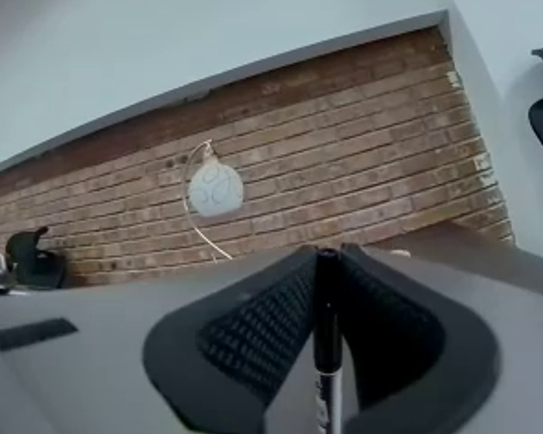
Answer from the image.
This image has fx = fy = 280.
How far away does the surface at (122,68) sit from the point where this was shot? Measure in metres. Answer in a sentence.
The surface at (122,68) is at a depth of 0.994m.

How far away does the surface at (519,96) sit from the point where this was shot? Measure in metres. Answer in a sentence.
The surface at (519,96) is at a depth of 0.522m.

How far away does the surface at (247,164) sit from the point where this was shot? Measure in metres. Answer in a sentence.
The surface at (247,164) is at a depth of 1.002m.

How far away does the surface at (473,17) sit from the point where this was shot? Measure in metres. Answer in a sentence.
The surface at (473,17) is at a depth of 0.525m.

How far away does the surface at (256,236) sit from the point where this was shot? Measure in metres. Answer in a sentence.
The surface at (256,236) is at a depth of 1.015m.

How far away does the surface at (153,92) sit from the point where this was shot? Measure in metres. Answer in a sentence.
The surface at (153,92) is at a depth of 0.947m.

